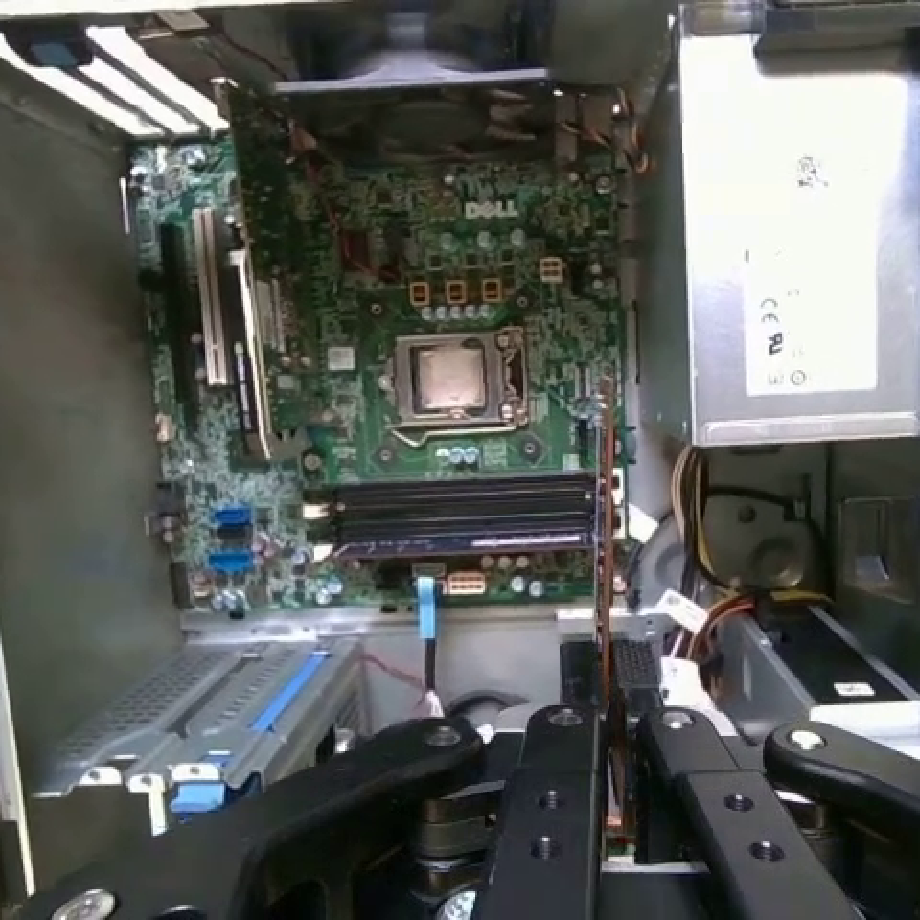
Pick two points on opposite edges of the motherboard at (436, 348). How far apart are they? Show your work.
Actual span: about 24.4 cm
Edges: (153, 362), (625, 339)
Apparent span = sqrt((625 - 153)^2 + (362 - 339)^2) = 473 px
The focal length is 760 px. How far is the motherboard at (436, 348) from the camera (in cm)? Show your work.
Depth = focal length * actual span / apparent span = 760 * 24.4 / 473 = 39.2 cm
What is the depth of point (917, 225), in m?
0.240
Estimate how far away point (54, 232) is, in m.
0.323
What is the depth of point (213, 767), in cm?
26.5
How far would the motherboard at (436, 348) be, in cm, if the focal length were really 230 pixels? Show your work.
Depth = focal length * actual span / apparent span = 230 * 24.4 / 473 = 11.9 cm
